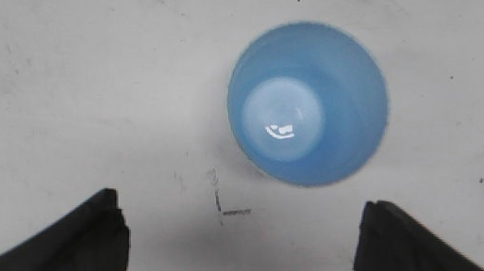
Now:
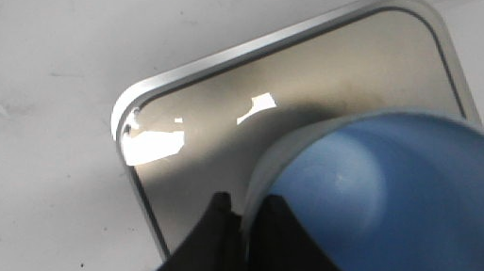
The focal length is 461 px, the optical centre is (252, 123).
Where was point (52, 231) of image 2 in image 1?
[439, 48]
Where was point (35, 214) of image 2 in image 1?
[432, 34]
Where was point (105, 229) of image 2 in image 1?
[473, 60]
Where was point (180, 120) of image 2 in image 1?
out of view
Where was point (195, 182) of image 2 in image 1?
out of view
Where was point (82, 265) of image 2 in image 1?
[450, 79]
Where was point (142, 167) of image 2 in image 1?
out of view
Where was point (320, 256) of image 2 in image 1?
on the gripper
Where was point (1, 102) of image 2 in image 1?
out of view
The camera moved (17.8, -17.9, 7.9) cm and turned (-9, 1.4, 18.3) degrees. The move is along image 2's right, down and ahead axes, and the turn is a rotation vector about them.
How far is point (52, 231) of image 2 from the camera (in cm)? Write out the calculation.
Match in image 1: (439, 48)
Lens distortion: small
With the camera's turn undone = (439, 48) rotated by (9, -1.4, -18.3) degrees = (389, -83)
Disparity in x = 389 − 52 = 337 px
Pixels from centre = 389 − 252 = 137 px
Depth = (focal length × move right − pixels from centre × move ahead) / disparity = (461 × 17.8 − 137 × 7.9) / 337 = (8205.8 − 1082.3) / 337 = 7123.5 / 337 = 21.1 cm
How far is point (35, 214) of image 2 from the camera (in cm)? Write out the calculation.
Match in image 1: (432, 34)
Lens distortion: small
With the camera's turn undone = (432, 34) rotated by (9, -1.4, -18.3) degrees = (378, -96)
Disparity in x = 378 − 35 = 343 px
Pixels from centre = 378 − 252 = 126 px
Depth = (focal length × move right − pixels from centre × move ahead) / disparity = (461 × 17.8 − 126 × 7.9) / 343 = (8205.8 − 995.4) / 343 = 7210.4 / 343 = 21.0 cm
